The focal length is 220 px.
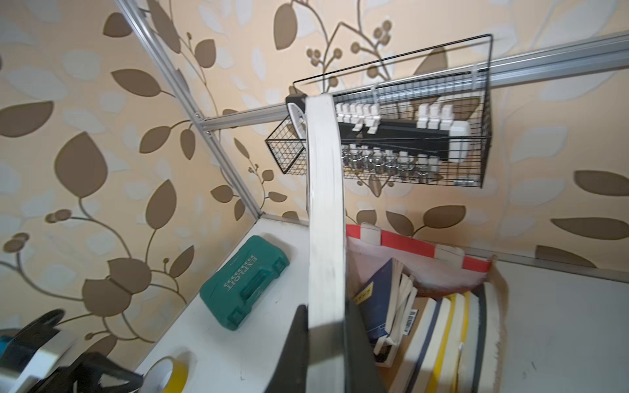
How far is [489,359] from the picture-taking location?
258mm

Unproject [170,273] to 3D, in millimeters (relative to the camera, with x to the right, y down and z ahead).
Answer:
(-524, 263, 768)

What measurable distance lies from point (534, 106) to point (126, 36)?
1005 millimetres

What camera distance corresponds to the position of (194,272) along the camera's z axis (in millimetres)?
836

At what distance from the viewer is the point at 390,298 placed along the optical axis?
0.38m

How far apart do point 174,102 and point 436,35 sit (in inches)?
31.32

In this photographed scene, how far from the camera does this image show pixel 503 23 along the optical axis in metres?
0.31

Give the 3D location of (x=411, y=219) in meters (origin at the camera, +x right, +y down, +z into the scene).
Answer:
(0.261, 0.072, 0.626)

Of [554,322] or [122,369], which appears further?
[554,322]

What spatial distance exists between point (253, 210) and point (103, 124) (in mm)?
563

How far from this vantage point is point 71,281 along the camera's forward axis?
57.7 centimetres

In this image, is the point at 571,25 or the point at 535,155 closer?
the point at 571,25

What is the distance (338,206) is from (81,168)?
0.81m

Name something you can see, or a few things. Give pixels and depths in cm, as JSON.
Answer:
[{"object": "white page block", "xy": [323, 204], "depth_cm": 8.3}]

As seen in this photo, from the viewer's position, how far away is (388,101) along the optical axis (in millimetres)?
444

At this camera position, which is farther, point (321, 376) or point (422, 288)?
point (422, 288)

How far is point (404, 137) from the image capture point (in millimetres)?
315

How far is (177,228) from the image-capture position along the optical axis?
0.78m
